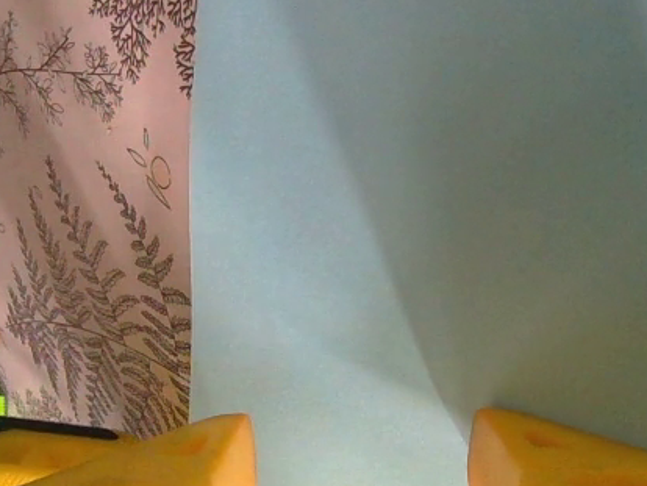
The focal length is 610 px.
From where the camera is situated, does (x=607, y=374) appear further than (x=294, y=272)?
No

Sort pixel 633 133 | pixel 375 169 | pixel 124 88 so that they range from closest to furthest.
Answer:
pixel 633 133 < pixel 375 169 < pixel 124 88

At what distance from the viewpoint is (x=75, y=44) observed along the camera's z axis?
14.8 centimetres

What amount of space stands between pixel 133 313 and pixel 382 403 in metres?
0.082

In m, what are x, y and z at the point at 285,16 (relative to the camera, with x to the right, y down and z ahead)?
(-0.006, -0.037, 0.099)

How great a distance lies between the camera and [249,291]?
122mm

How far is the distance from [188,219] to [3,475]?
0.231 feet

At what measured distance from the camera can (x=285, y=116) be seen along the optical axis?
0.343 ft

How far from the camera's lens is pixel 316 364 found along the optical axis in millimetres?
114

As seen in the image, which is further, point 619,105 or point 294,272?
point 294,272

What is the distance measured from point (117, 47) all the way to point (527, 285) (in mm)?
103

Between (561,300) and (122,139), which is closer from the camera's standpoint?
(561,300)

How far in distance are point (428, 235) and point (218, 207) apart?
0.159 feet

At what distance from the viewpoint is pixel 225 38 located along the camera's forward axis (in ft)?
0.360

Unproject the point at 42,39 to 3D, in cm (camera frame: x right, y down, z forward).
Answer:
(-7.3, -5.3, 15.9)

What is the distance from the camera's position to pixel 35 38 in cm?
16.2

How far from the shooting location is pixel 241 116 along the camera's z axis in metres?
0.112

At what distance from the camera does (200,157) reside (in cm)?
12.3

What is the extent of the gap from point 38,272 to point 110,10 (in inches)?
3.92

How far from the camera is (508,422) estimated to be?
84 mm

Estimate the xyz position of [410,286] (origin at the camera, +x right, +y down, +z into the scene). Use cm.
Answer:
(1.4, 0.7, 9.6)

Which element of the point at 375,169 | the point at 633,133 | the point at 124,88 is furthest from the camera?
the point at 124,88

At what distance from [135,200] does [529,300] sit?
9.9 cm
